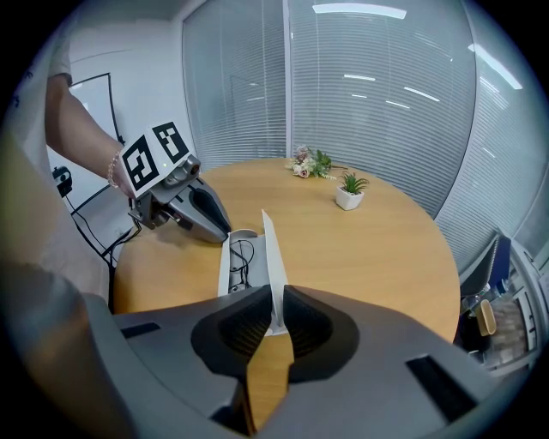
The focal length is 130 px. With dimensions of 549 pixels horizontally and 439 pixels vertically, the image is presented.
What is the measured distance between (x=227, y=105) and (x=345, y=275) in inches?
50.46

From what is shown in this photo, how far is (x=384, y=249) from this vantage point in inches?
7.86

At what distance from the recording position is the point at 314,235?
0.784 feet

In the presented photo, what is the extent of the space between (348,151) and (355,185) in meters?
0.55

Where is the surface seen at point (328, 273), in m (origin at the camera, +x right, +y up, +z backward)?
(0.078, -0.077, -0.177)

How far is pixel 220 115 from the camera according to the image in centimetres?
87.5

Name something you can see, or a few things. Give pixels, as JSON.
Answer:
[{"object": "raised lid", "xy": [273, 249]}]

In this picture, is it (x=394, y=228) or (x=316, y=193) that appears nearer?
(x=394, y=228)

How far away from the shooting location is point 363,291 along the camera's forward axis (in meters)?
0.15

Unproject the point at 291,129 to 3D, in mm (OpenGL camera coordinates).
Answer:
(99, 581, -724)

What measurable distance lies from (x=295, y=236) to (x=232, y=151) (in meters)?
1.11

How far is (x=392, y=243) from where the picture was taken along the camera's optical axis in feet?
0.68

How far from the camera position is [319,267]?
0.19 meters

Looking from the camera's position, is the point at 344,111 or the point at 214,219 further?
the point at 344,111

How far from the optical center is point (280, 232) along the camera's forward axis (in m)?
0.25

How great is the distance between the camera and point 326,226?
0.843 ft

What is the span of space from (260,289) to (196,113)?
63.32 inches

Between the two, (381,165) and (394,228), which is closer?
(394,228)
